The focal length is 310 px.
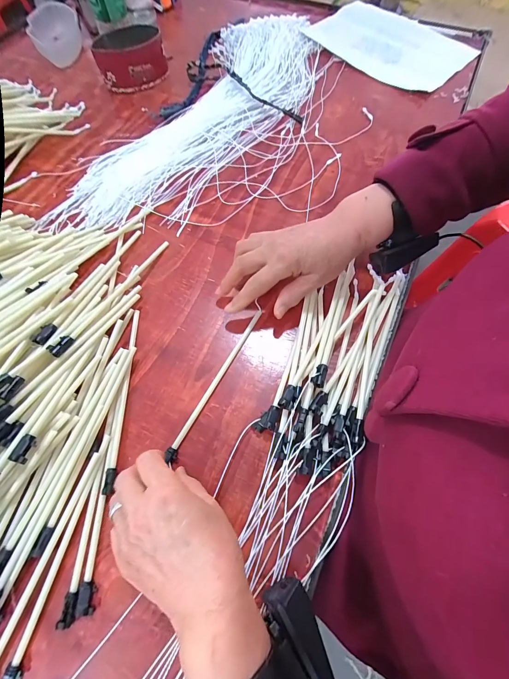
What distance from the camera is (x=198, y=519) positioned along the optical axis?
22.2cm

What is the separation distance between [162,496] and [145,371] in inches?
6.27

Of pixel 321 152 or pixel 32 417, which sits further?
pixel 321 152

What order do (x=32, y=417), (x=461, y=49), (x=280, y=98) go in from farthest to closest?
(x=461, y=49)
(x=280, y=98)
(x=32, y=417)

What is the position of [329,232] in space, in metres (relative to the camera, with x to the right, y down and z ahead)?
(0.077, -0.108, 0.317)

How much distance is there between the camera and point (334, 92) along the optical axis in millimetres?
548

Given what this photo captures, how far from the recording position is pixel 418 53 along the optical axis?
2.114 ft

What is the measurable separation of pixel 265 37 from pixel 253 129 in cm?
26.4

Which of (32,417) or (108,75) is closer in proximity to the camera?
(32,417)

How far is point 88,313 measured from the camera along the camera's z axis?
35.1cm

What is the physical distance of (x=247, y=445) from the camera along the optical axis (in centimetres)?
31.7

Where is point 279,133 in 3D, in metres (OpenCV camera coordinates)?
(0.041, -0.342, 0.518)

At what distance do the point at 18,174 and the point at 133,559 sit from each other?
1.906 feet

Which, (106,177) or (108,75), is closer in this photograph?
(106,177)

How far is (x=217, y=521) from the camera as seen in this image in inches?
9.15

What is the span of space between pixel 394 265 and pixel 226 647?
1.168ft

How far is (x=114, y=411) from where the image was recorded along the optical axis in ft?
1.085

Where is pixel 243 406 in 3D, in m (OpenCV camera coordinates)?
(-0.012, 0.072, 0.333)

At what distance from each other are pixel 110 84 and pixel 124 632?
0.786 metres

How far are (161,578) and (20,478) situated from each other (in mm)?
163

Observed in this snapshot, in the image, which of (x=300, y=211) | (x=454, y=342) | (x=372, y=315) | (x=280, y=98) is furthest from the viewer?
(x=280, y=98)

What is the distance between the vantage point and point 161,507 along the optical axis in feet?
0.714

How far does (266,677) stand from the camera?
7.35 inches
